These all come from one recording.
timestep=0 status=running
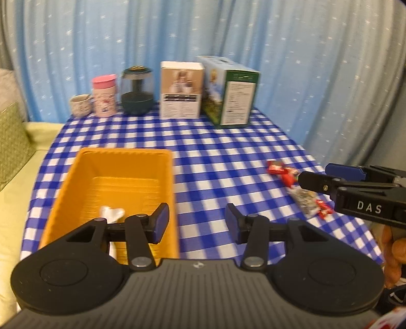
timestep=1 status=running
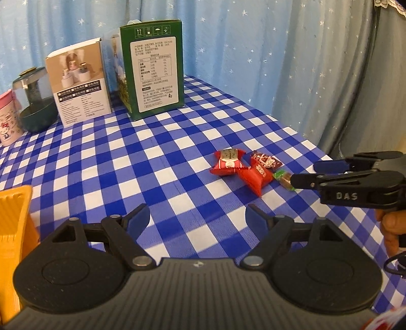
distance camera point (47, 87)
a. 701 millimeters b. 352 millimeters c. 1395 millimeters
b
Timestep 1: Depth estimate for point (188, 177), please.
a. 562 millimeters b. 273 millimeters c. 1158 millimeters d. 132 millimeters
b
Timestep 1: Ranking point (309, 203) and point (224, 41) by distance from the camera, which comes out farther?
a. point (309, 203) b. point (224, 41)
b
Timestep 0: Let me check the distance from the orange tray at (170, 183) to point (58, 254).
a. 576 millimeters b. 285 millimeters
b
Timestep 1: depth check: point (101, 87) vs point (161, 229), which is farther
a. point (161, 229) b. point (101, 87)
b
